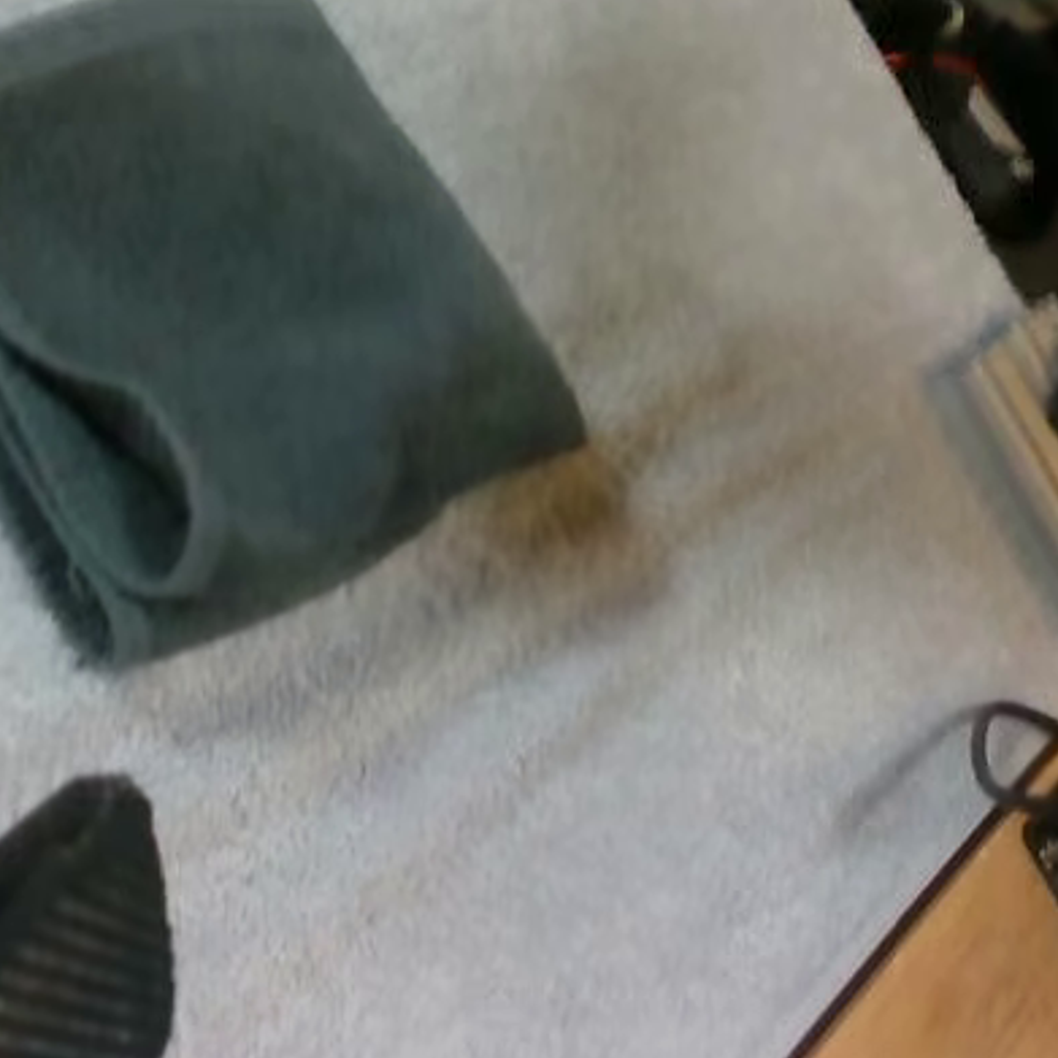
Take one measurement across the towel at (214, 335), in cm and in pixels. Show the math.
Actual size ≈ 14.2 cm
Opposite edges: (24, 24), (357, 569)
Apparent size = sqrt((357 - 24)^2 + (569 - 24)^2) = 639 px
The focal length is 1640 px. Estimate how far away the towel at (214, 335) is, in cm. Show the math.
Distance from the camera = focal length * actual size / apparent size = 1640 * 14.2 / 639 = 36.4 cm
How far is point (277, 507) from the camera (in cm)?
36.4
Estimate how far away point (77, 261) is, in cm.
36.4
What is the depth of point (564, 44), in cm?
53.1
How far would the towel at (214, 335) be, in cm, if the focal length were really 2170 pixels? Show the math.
Distance from the camera = focal length * actual size / apparent size = 2170 * 14.2 / 639 = 48.2 cm
